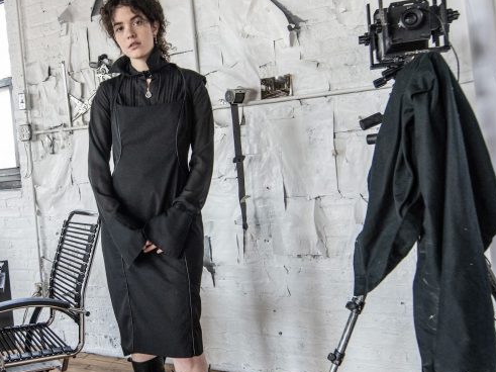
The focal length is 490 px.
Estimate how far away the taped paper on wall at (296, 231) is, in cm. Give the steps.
Endpoints: (299, 197), (299, 257)
True span ≈ 30.2 cm
Span in pixels = 257 − 197 = 60 px
Distance = focal length × true span / span in pixels = 490 × 30.2 / 60 = 246.6 cm
